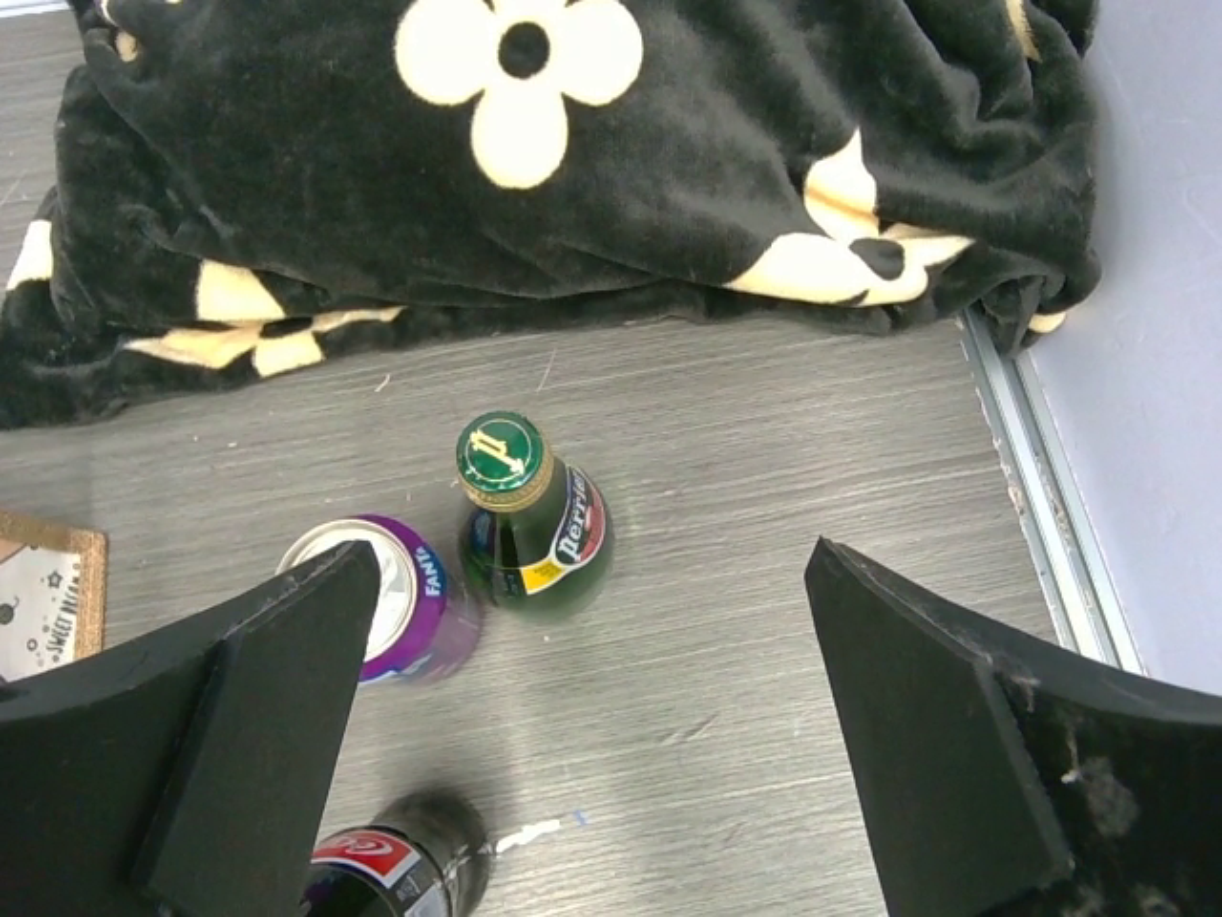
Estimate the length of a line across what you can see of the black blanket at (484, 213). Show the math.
Real size ≈ 57.5 cm
Edges: (37, 213), (1091, 213)
Size in the image = 1091 - 37 = 1054 px
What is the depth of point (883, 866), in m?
0.111
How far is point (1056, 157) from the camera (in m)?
0.369
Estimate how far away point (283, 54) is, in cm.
30.7
